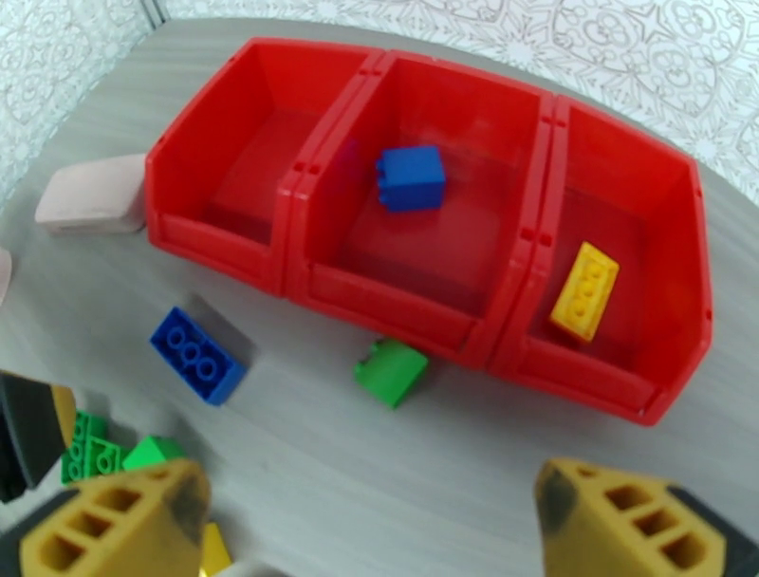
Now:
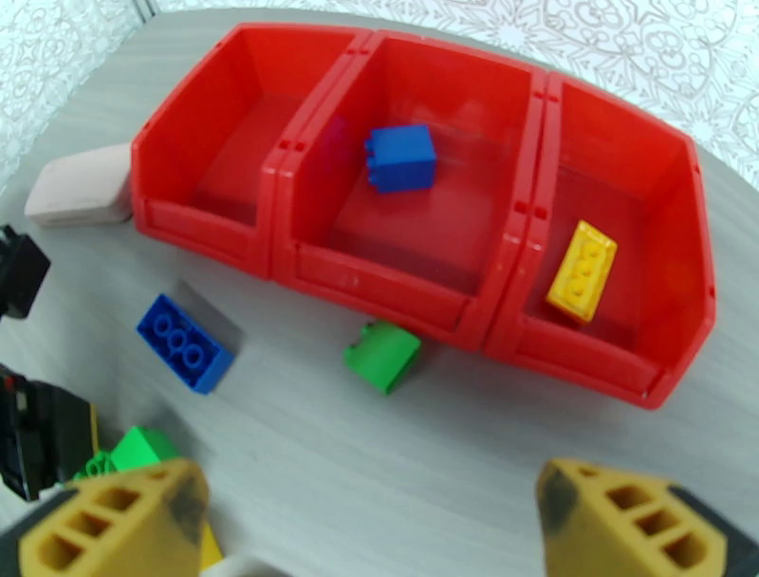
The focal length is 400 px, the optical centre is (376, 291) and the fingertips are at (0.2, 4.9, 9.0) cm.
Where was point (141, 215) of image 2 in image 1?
[155, 229]
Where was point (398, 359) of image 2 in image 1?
[406, 376]
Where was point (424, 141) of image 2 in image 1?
[434, 163]
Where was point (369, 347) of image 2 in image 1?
[378, 364]
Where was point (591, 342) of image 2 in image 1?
[591, 362]
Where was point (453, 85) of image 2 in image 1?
[463, 107]
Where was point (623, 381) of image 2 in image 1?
[621, 400]
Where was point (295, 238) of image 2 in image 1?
[308, 258]
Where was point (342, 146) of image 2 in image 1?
[354, 166]
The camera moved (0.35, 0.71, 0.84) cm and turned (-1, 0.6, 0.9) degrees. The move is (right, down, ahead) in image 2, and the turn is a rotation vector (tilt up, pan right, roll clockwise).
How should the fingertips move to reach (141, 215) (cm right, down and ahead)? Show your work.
In image 1: (155, 229)
Lens distortion: too large to triangulate
Depth by eye ≈ 23.2 cm
Right of the camera ≈ -16.0 cm
Down from the camera ≈ -5.1 cm
From the fingertips = (right, down, depth) - fingertips = (-16.0, -5.1, 23.2) - (0.2, 4.9, 9.0) = (-16.2, -10.0, 14.2) cm
Between the fingers? no
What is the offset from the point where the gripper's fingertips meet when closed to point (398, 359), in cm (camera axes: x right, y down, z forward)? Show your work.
In image 1: (406, 376)
Lens distortion: small
With the camera's turn undone = (406, 376) rotated by (1, -0.6, -0.9) degrees = (403, 368)
Disparity in y = 368 - 359 = 9 px, too small to triangulate
Depth by eye ≈ 19.9 cm
Right of the camera = (x - centre x) · depth / focal length = (398 - 376) · 19.9 / 400 = 1.1 cm
Down from the camera = (y - centre y) · depth / focal length = (359 - 291) · 19.9 / 400 = 3.4 cm
From the fingertips = (right, down, depth) - fingertips = (1.1, 3.4, 19.9) - (0.2, 4.9, 9.0) = (0.9, -1.5, 10.9) cm
Between the fingers? no
